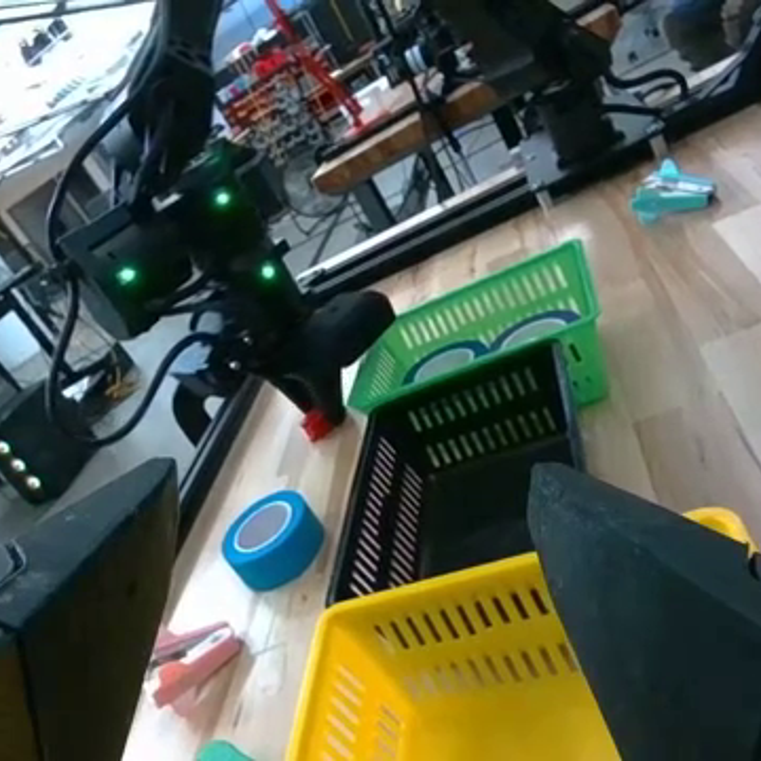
Operator: What depth would a depth sensor at the camera report for the yellow basket at (x=447, y=679), in mm?
Robot: Roughly 273 mm from the viewpoint.
Operator: Set the gripper width for the blue tape roll at (x=273, y=542): how wide is it, in mm?
Robot: My estimate is 56 mm.
Operator: what is distance of the black bin at (x=459, y=440) to the camera
(in mm)
Robot: Depth: 398 mm.
